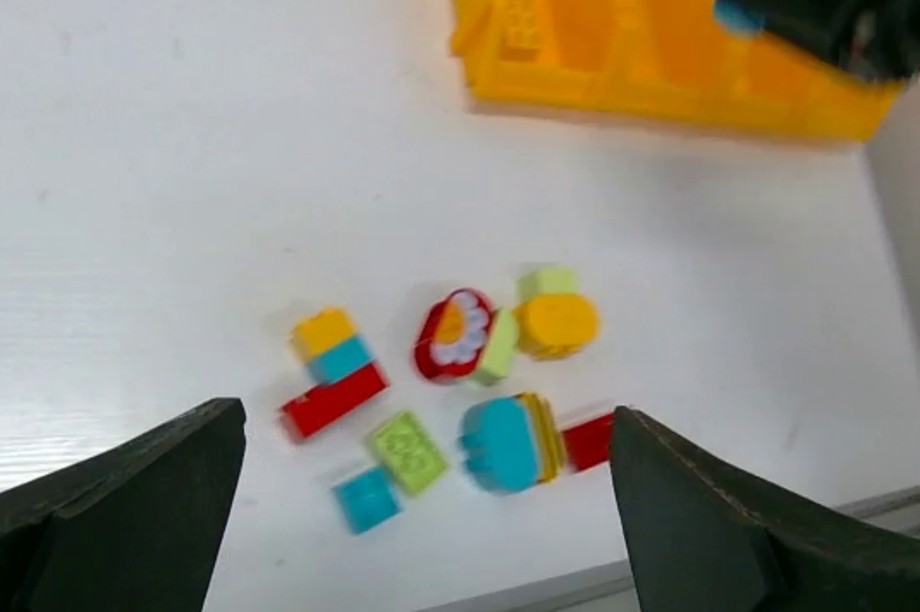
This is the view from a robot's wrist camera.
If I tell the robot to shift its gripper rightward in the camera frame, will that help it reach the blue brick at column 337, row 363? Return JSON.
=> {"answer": "no"}
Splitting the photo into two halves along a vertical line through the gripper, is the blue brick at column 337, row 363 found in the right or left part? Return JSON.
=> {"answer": "left"}
